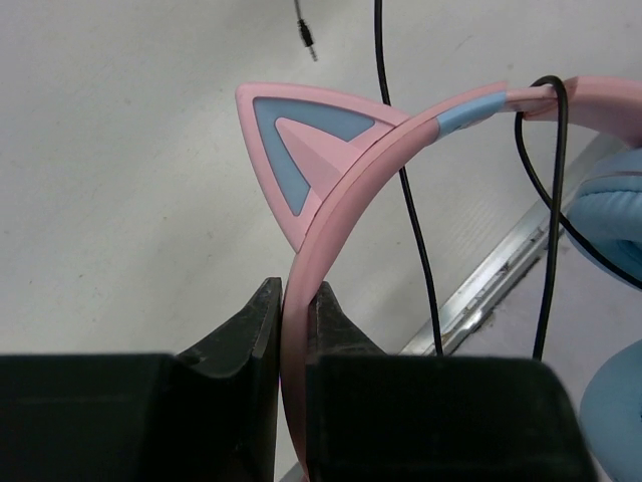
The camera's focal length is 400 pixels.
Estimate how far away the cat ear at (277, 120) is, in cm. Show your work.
Actual span ~ 4.0 cm
Opposite edges: (239, 88), (342, 175)
Span in the image = sqrt((342 - 239)**2 + (175 - 88)**2) = 135 px
Distance from the camera = focal length * actual span / span in the image = 400 * 4.0 / 135 = 11.9 cm
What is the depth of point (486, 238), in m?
0.37
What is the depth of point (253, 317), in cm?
10.3
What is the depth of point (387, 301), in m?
0.37
